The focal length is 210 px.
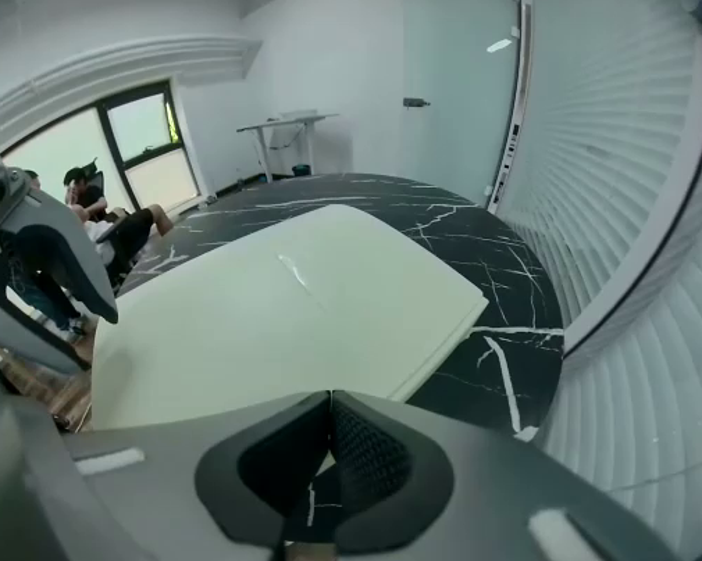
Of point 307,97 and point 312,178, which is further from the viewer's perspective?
point 307,97

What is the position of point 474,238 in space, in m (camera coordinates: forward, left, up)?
(0.352, -0.223, 0.077)

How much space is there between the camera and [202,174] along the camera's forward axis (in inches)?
87.90

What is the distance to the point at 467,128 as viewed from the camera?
55.14 inches

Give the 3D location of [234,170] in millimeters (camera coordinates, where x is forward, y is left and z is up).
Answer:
(2603, 1661, 1629)

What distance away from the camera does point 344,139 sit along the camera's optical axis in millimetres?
2072

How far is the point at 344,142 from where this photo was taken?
209.5cm

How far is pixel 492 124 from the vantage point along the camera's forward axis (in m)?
1.297

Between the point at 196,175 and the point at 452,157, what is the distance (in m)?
3.041

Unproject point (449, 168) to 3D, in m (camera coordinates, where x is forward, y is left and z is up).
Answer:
(1.671, -0.876, 0.985)

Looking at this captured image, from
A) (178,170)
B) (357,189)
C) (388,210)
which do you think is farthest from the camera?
(178,170)

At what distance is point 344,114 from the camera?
189.0 cm

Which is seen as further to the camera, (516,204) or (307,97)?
(307,97)

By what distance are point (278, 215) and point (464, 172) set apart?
1.861 m

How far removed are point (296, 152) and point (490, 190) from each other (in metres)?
2.300

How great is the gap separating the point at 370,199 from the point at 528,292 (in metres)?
0.360

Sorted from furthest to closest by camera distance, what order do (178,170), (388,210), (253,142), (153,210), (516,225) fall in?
1. (253,142)
2. (178,170)
3. (153,210)
4. (516,225)
5. (388,210)

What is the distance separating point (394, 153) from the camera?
1905 mm

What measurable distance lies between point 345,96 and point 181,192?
7.952 feet

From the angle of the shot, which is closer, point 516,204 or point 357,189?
point 357,189

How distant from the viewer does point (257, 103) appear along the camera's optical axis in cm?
222.6

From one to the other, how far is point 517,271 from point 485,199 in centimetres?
185.4

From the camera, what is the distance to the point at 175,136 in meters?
1.903
